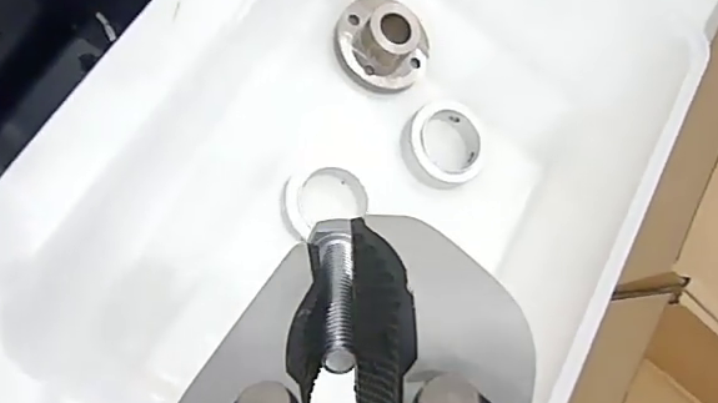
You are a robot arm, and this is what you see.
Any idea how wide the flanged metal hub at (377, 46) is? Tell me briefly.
Around 0.054 metres across.

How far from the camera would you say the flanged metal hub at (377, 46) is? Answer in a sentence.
It's 0.318 metres away.

